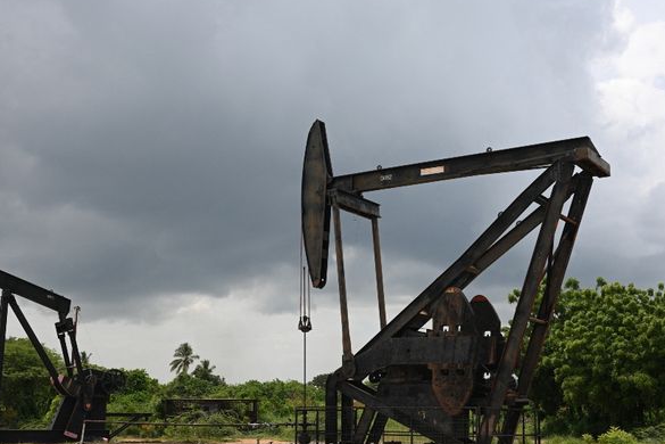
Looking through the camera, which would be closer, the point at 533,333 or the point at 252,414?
the point at 533,333

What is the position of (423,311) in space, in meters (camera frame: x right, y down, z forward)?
(1.69, 1.66, 16.48)

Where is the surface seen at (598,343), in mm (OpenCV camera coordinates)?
(8725, 3974, 29266)

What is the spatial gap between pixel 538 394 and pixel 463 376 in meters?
19.0

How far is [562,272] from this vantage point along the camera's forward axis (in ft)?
53.8

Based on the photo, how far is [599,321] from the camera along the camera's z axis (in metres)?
30.2

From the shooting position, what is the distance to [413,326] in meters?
16.6

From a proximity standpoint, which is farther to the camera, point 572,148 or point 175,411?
point 175,411

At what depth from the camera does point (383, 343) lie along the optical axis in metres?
16.4

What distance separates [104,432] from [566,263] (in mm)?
15111

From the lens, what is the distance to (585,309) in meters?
31.8

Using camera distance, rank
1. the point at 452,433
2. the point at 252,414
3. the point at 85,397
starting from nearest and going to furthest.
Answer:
the point at 452,433 → the point at 85,397 → the point at 252,414

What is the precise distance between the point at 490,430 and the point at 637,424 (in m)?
16.5

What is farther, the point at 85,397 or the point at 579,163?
the point at 85,397

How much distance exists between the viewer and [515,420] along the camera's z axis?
1622 centimetres

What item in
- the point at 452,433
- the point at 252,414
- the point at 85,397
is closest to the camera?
the point at 452,433

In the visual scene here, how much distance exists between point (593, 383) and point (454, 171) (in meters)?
15.3

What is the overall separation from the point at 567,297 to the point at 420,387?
19.3 meters

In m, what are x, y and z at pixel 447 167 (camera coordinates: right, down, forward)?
(2.17, -1.02, 16.76)

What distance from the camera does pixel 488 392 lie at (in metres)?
15.5

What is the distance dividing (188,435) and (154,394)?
66.0ft

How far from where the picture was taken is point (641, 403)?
29652mm

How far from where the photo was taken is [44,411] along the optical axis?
38889mm
